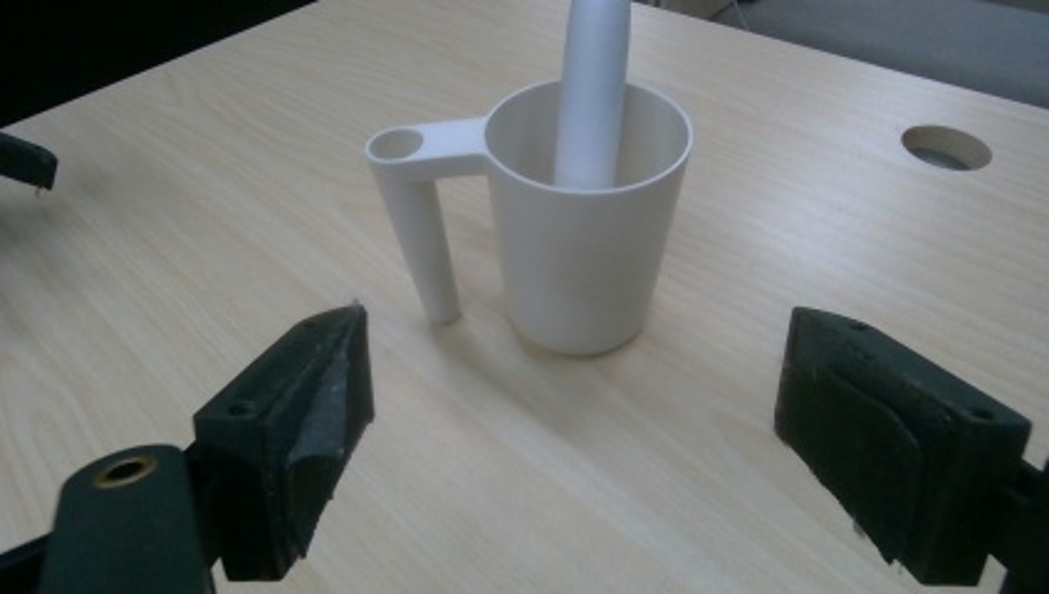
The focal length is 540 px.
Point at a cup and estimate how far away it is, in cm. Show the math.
Pixel: (580, 238)
Opposite edges: (370, 163), (666, 235)
Span in pixels = √((666 − 370)² + (235 − 163)²) = 305 px
Physical span ≈ 10.9 cm
Depth = focal length × physical span ÷ span in pixels = 540 × 10.9 ÷ 305 = 19.3 cm
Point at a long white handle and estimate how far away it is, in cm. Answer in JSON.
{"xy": [424, 154], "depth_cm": 18.5}
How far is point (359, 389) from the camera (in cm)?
9.2
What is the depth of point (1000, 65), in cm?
170.2
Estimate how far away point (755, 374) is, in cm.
23.7
